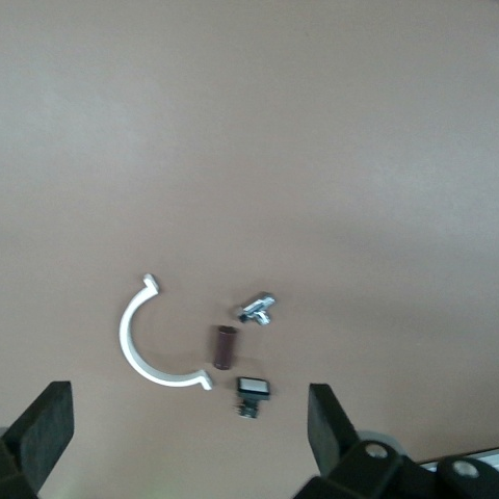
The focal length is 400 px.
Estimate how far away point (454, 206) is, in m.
0.585
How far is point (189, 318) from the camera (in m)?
0.620
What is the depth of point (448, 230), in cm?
59.2
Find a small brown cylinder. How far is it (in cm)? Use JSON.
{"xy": [222, 347], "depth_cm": 60.5}
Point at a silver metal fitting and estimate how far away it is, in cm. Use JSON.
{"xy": [256, 309], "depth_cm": 60.0}
